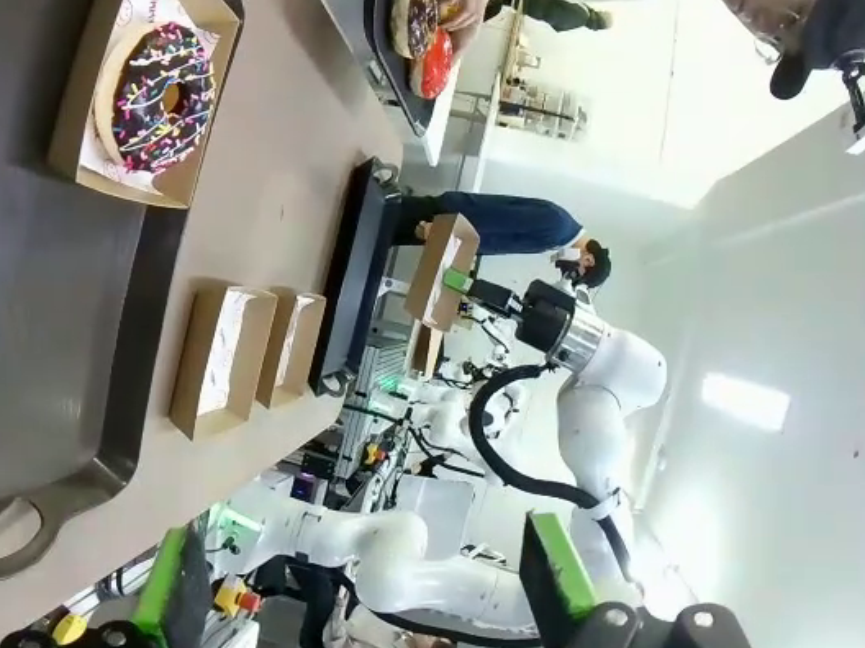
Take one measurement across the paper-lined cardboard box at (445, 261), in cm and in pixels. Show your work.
Real span ~ 14.6 cm
Endpoints: (426, 322), (460, 216)
Span in the image = sqrt((460 - 426)**2 + (322 - 216)**2) = 111 px
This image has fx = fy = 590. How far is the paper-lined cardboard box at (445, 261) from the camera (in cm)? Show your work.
Distance from the camera = focal length * real span / span in the image = 590 * 14.6 / 111 = 77.6 cm
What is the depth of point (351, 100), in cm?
81.0
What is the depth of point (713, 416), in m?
3.030
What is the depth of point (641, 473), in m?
3.795
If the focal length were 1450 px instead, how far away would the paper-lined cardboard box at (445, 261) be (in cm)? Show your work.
Distance from the camera = focal length * real span / span in the image = 1450 * 14.6 / 111 = 190.7 cm
